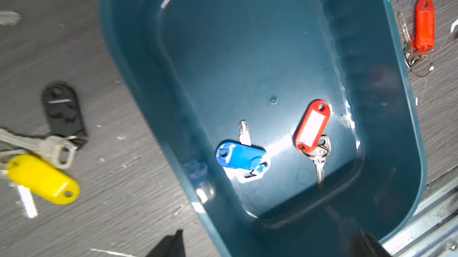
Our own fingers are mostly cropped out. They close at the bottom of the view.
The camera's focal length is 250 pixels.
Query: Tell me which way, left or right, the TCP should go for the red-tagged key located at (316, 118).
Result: Right, as far as I can tell.
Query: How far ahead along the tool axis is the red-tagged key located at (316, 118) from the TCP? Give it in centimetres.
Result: Around 13.7 centimetres to go.
